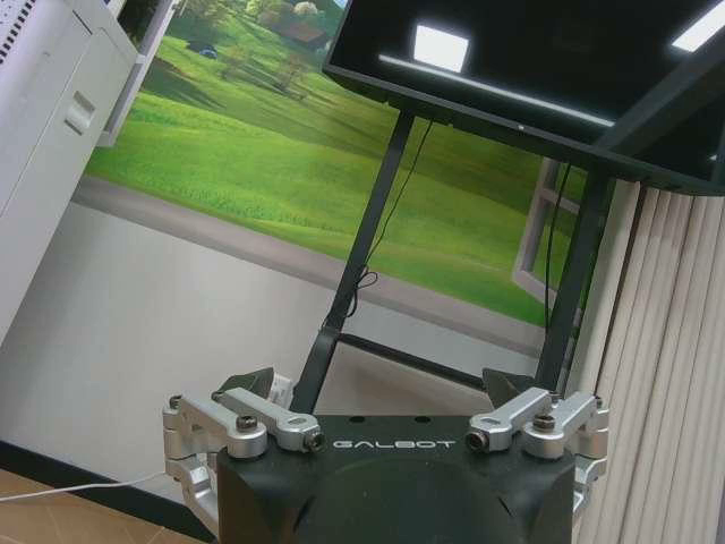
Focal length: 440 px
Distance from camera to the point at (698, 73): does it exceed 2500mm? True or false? False.
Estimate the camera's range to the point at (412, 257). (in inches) Roughly 47.5in.
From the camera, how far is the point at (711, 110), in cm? Roughly 101.1cm.
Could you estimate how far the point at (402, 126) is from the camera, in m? Roughly 1.129m.
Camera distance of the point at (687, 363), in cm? Roughly 104.4cm.
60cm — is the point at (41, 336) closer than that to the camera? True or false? False.
